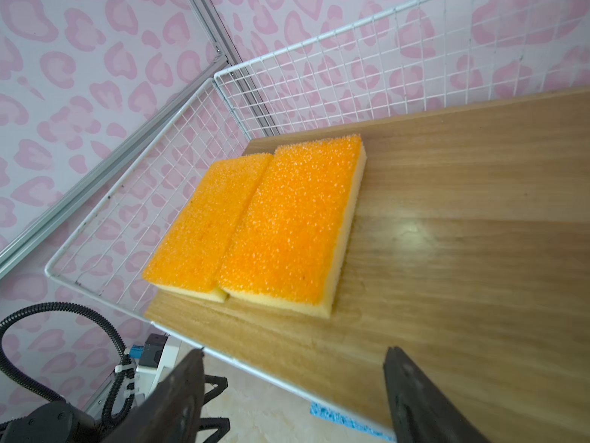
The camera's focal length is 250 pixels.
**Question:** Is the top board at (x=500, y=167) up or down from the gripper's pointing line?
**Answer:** It's up in the gripper's frame.

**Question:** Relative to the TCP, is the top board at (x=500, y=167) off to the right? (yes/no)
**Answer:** Yes.

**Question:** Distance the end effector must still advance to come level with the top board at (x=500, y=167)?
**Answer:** Close to 75 millimetres.

